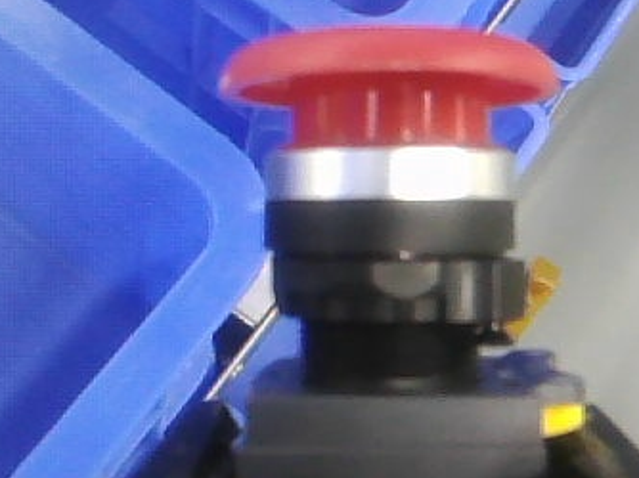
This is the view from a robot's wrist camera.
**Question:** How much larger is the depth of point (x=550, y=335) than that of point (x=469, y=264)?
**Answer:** approx. 115.9 cm

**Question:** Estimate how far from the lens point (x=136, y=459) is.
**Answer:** approx. 28.1 cm

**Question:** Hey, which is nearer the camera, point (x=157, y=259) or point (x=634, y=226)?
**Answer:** point (x=157, y=259)

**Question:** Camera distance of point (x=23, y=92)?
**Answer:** approx. 27.5 cm

